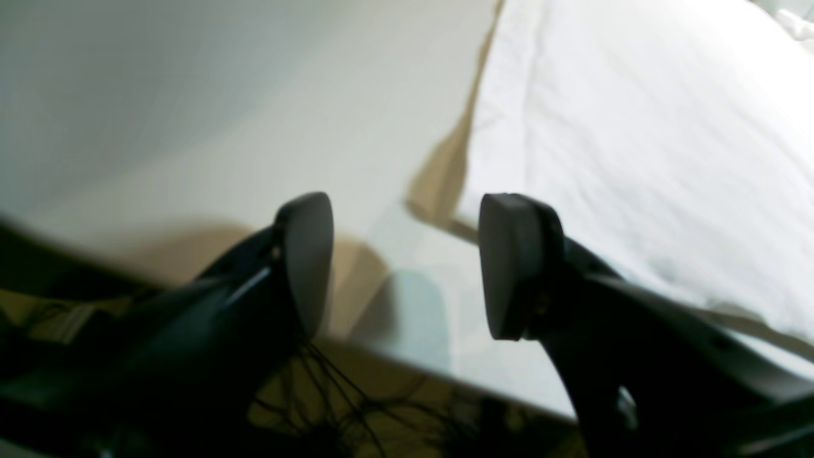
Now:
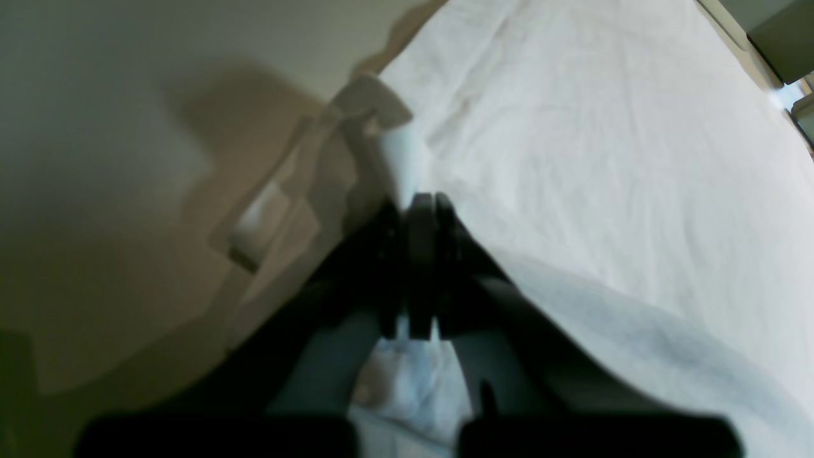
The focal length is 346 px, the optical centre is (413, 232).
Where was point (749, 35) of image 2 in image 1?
out of view
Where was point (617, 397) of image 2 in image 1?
on the gripper
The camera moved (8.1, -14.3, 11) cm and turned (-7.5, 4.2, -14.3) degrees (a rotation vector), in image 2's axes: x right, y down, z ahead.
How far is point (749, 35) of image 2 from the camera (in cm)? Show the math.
Match in image 1: out of view, so can't triangulate
Depth by eye ≈ 35.4 cm
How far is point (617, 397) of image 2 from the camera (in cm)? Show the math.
Match in image 1: it moves with the camera, so can't triangulate
Depth by eye ≈ 5.2 cm
